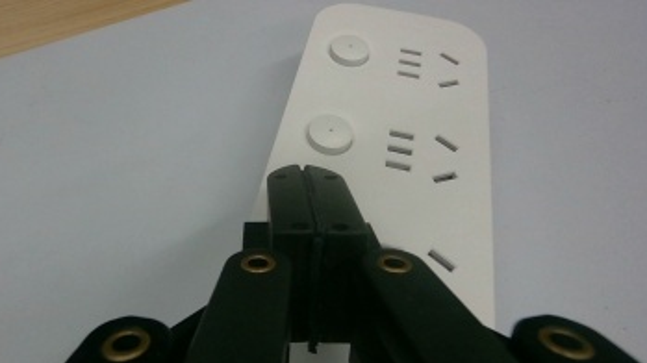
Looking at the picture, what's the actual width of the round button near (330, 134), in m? Approx. 0.014 metres
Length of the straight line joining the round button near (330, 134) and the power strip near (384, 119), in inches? Approx. 0.8 inches
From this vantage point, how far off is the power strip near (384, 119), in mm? Approx. 132 millimetres
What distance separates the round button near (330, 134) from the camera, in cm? Approx. 12.6 centimetres
